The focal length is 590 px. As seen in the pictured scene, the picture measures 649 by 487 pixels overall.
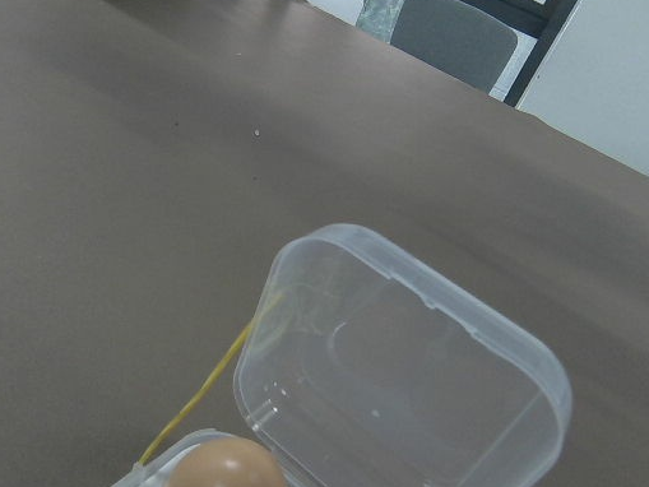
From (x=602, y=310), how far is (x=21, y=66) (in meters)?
0.563

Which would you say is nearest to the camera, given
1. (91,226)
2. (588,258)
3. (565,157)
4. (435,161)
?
(91,226)

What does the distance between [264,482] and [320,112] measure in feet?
1.874

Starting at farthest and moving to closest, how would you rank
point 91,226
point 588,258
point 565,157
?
point 565,157 → point 588,258 → point 91,226

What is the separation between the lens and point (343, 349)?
0.259 metres

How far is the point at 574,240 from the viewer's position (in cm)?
67.3

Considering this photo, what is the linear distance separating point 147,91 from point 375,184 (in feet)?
0.788

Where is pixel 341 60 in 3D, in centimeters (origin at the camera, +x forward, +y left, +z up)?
(96.4, -2.6, 29.2)

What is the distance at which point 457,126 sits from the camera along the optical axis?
0.885 metres

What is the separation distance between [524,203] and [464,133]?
198mm

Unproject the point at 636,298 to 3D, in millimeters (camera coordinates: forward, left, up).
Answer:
(601, -308, -55)

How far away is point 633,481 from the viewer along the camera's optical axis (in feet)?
1.185

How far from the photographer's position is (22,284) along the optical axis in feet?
0.994

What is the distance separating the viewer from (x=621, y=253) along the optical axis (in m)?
0.696

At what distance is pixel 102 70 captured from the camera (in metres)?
0.576

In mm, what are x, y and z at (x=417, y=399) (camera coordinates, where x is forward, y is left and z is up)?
(252, -39, -66)

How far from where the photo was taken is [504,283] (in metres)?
0.517

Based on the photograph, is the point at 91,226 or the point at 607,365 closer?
the point at 91,226

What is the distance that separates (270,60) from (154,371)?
0.615m

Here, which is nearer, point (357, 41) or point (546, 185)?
point (546, 185)

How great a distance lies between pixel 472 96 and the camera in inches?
43.12

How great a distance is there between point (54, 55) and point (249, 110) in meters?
0.196

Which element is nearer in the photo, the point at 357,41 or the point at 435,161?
the point at 435,161
